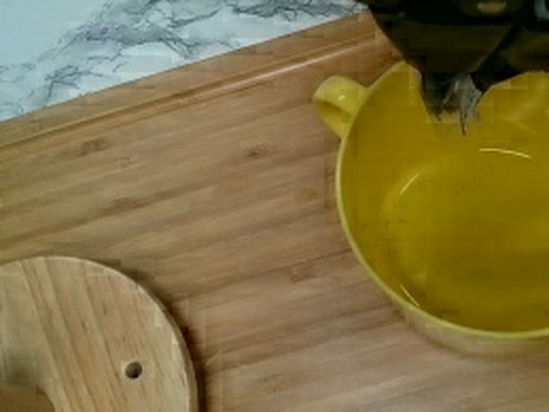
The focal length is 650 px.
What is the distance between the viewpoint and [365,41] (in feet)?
1.101

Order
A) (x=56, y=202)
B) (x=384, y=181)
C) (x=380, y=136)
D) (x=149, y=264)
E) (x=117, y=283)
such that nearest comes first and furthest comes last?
(x=380, y=136), (x=384, y=181), (x=117, y=283), (x=149, y=264), (x=56, y=202)

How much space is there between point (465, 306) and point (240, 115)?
148 mm

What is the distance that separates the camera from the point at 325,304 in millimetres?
288

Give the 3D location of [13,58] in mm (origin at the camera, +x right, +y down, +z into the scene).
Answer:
(-154, -88, 409)

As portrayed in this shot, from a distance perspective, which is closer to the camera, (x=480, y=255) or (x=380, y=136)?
(x=380, y=136)

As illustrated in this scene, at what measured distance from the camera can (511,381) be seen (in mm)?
258

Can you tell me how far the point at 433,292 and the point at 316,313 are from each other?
0.052 meters

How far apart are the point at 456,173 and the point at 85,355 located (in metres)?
0.175

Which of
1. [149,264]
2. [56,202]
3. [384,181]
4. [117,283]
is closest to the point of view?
[384,181]

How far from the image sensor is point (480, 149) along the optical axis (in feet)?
0.916

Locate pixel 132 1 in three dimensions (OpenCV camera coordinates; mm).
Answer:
(-85, -123, 404)

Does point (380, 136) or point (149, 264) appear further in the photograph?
point (149, 264)

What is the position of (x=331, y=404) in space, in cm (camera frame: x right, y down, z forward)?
(2.4, 8.3, 27.3)

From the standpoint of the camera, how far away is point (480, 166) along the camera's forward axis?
279 millimetres

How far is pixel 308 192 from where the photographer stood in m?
0.310

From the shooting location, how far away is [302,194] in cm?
31.0

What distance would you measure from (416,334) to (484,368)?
31 mm

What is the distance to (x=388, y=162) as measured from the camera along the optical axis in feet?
0.871

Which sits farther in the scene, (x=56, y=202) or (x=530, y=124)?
(x=56, y=202)

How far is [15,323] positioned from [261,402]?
11.1 centimetres

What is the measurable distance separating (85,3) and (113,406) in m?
0.253

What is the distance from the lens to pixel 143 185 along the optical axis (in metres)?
0.333
